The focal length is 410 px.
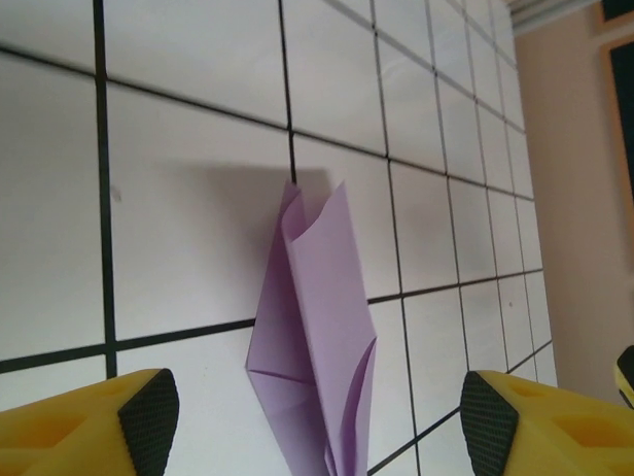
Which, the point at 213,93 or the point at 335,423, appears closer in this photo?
the point at 213,93

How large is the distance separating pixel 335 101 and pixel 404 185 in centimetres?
9.0

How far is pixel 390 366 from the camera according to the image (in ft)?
0.887

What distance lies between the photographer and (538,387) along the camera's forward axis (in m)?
0.079

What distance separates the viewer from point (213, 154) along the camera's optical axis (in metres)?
0.186

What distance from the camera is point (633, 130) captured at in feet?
1.880

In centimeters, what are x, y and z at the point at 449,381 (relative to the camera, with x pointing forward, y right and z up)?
(32.9, 10.7, -11.6)

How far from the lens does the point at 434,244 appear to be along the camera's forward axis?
340mm

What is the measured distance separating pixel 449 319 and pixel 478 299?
2.66 inches

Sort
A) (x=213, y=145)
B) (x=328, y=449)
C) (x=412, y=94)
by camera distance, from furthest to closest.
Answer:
(x=412, y=94) → (x=328, y=449) → (x=213, y=145)

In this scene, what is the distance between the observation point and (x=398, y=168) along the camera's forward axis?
1.015 feet

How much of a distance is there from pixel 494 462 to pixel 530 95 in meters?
0.709

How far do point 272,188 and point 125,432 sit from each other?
15.2 cm

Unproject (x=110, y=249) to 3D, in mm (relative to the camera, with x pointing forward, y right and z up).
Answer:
(147, -75, -4)

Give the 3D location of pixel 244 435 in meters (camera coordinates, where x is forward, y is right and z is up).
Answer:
(0.179, -0.032, -0.088)

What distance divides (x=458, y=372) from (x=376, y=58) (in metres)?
0.262

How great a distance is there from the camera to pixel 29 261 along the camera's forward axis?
0.419ft

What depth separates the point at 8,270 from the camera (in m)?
0.124

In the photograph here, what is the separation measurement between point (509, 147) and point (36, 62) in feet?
1.737

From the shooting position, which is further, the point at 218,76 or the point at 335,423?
the point at 335,423

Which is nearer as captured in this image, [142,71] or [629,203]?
[142,71]

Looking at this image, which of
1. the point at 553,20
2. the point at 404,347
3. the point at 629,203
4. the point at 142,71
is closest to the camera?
the point at 142,71

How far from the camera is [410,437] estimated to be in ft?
0.908
